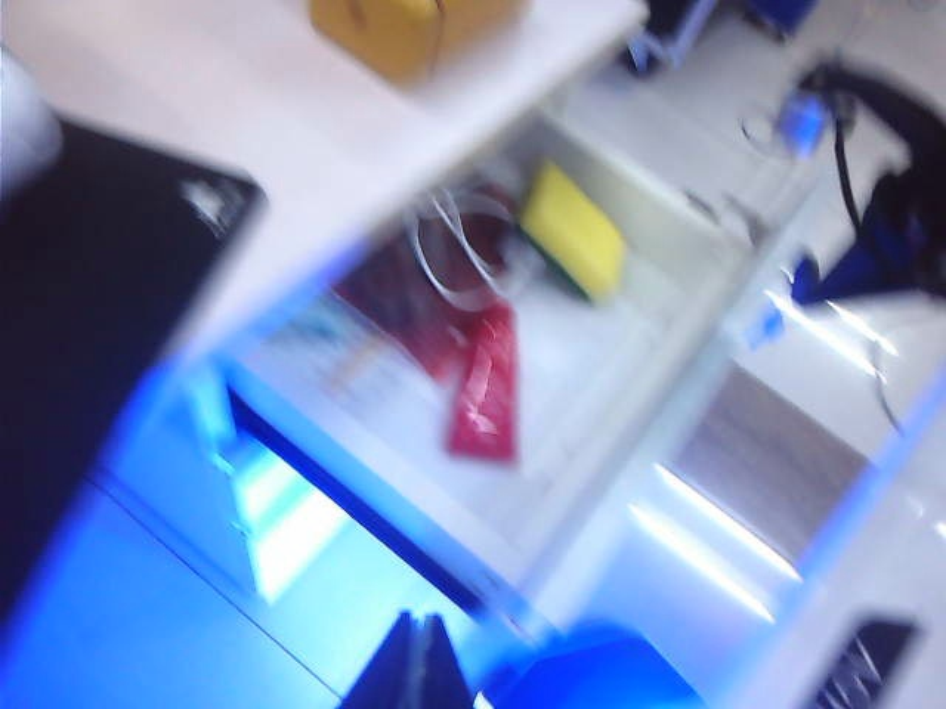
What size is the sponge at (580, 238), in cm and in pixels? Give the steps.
Actual size ≈ 10.8 cm
Opposite edges: (529, 187), (621, 279)
Size in the image = √((621 − 529)² + (279 − 187)²) = 130 px
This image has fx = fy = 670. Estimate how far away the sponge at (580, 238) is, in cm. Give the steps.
Depth = focal length × actual size ÷ size in the image = 670 × 10.8 ÷ 130 = 55.7 cm
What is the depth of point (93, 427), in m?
0.264
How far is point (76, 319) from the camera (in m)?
0.285
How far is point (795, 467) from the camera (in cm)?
128.8
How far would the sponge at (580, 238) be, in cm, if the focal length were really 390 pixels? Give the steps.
Depth = focal length × actual size ÷ size in the image = 390 × 10.8 ÷ 130 = 32.4 cm
